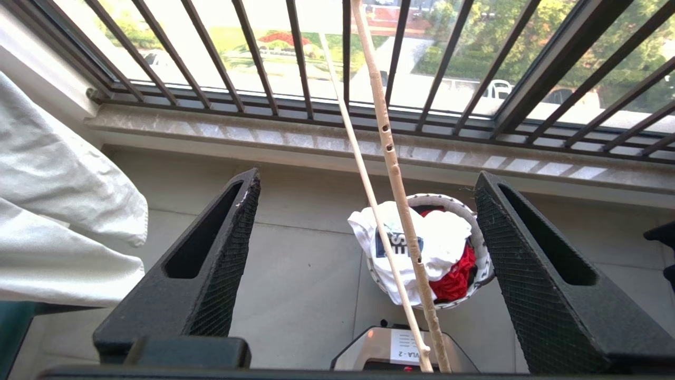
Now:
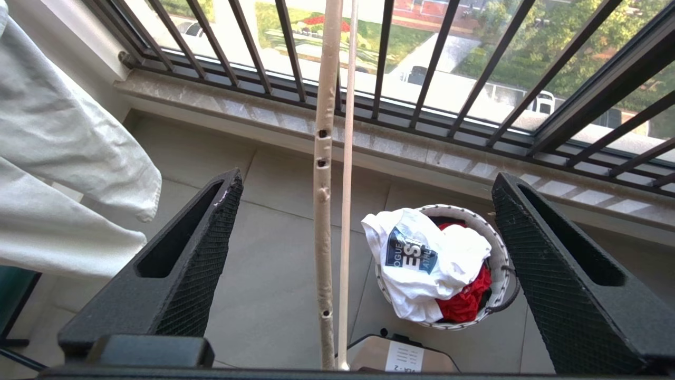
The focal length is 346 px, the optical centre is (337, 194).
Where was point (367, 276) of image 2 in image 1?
[360, 274]
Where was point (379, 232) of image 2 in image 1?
[366, 227]
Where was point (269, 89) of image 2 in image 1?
[242, 107]
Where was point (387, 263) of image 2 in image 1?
[377, 255]
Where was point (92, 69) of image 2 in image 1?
[61, 108]
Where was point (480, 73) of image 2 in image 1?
[437, 69]
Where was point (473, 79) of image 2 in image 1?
[432, 76]
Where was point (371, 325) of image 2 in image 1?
[371, 319]
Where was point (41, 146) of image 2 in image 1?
[33, 182]
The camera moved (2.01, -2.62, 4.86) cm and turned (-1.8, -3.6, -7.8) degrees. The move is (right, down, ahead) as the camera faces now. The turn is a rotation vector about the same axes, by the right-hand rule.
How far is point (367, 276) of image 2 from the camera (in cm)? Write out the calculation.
Match in image 1: (360, 274)
Lens distortion: small
Corrected for the turn = (360, 274) rotated by (1.8, 3.6, 7.8) degrees = (371, 267)
Disparity in y = 267 − 276 = -9 px, too small to triangulate
Estimated depth ≈ 129.4 cm
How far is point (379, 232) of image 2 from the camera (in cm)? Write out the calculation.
Match in image 1: (366, 227)
Lens distortion: small
Corrected for the turn = (366, 227) rotated by (1.8, 3.6, 7.8) degrees = (384, 221)
Disparity in y = 221 − 232 = -11 px
Pixels from centre = 221 − 194 = 27 px
Depth = (focal length × move down − pixels from centre × move ahead) / disparity = (346 × (-2.62) − 27 × 4.86) / (-11) = (-906.52 − 131.22) / (-11) = -1037.74 / (-11) = 94.3 cm
